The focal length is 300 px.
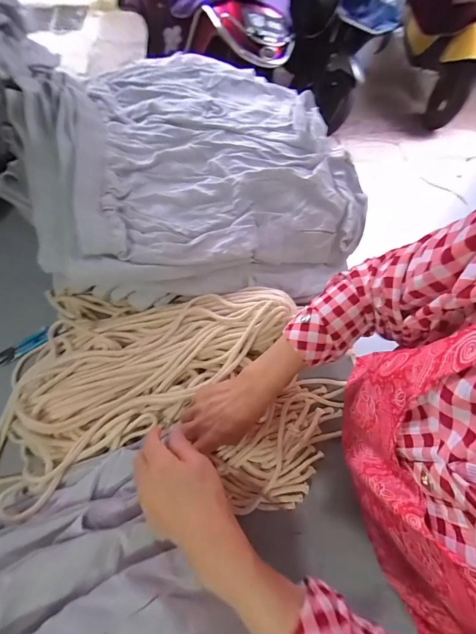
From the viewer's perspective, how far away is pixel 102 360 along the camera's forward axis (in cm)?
40.8

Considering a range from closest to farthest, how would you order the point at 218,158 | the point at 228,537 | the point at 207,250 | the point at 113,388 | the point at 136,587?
1. the point at 228,537
2. the point at 136,587
3. the point at 113,388
4. the point at 207,250
5. the point at 218,158

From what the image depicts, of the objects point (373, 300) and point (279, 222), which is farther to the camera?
point (279, 222)

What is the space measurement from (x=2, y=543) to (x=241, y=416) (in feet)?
0.866

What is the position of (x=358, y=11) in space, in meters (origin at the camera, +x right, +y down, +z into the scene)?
(0.529, -1.346, 1.333)

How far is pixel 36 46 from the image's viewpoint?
1.774 feet

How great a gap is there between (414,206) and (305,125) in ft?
5.014

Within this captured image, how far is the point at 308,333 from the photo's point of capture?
345mm

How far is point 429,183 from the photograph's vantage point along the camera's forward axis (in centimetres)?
166.3

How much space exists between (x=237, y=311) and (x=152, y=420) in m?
0.185

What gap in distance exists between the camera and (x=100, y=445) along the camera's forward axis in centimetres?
37.0

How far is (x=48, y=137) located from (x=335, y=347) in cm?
54.1

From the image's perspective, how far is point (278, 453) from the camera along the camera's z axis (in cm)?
42.2

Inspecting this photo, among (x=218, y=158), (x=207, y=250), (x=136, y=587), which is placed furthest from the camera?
(x=218, y=158)

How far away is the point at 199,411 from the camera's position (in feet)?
1.155

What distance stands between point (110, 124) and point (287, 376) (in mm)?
495

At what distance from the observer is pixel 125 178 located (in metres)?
0.458

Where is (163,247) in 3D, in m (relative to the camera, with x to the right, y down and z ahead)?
(-0.104, -0.099, 0.426)

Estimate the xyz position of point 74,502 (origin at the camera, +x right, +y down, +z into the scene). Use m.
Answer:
(-0.180, 0.205, 0.334)

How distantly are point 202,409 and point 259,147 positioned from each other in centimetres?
44.1

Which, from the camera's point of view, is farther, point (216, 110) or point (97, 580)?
point (216, 110)

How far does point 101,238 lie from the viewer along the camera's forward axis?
40.5 cm
